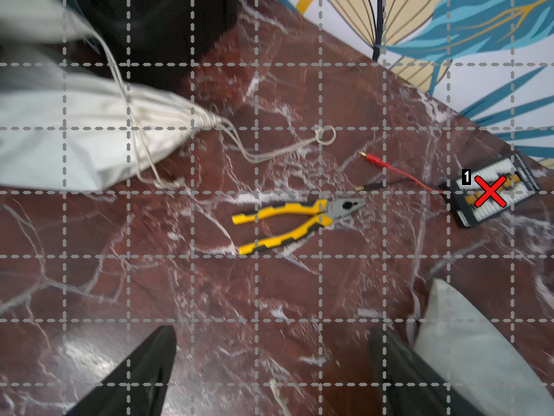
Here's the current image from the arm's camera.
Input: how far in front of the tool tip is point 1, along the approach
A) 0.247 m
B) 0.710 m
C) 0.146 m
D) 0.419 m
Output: A) 0.247 m
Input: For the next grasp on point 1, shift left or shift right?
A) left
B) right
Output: B) right
